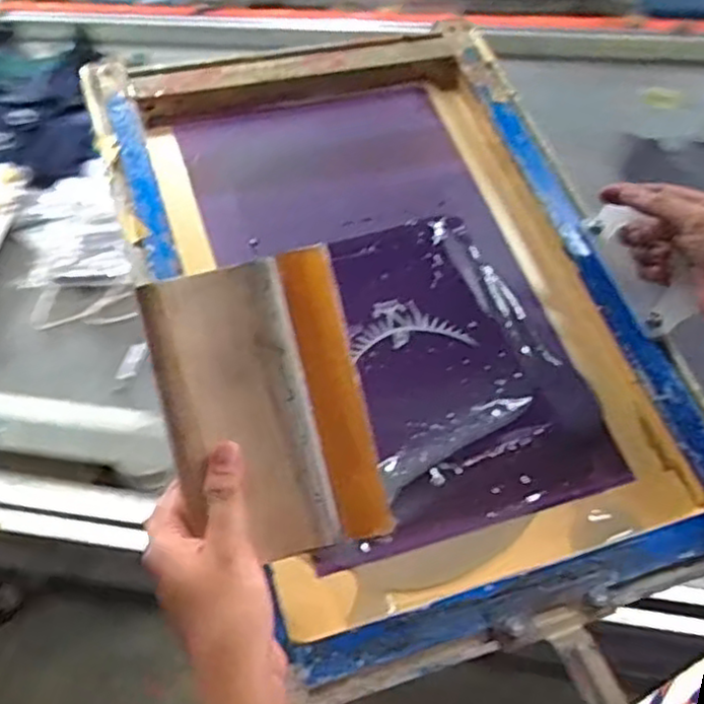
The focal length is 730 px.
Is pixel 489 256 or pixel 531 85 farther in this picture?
pixel 531 85

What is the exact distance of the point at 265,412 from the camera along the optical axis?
1.440 ft

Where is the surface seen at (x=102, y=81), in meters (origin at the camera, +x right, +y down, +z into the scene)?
(-0.221, -0.240, 0.624)

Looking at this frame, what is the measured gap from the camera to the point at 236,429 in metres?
0.435

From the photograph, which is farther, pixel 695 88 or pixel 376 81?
pixel 695 88

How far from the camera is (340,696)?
17.18 inches

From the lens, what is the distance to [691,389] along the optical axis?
0.581m

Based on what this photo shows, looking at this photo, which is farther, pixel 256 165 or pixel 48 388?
pixel 48 388

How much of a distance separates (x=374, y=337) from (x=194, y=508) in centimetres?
22.5

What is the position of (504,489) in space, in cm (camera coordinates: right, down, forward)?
(10.8, 9.9, 54.3)

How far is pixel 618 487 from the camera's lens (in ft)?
1.849

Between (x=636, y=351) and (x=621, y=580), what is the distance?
0.595 feet

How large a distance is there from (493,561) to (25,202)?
3.420ft

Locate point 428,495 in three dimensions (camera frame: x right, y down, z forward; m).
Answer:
(0.053, 0.102, 0.530)

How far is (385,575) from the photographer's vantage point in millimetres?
497

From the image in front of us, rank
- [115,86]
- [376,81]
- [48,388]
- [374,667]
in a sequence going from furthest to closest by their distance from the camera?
[48,388] > [376,81] > [115,86] > [374,667]

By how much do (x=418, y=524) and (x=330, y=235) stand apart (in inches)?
10.04

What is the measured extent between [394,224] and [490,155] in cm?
11.7

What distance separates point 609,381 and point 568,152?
2.904 ft

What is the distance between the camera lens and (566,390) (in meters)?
0.583

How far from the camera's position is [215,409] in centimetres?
43.1

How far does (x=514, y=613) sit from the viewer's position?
1.555 ft

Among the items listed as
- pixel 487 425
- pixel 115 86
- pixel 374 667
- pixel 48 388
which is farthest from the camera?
pixel 48 388
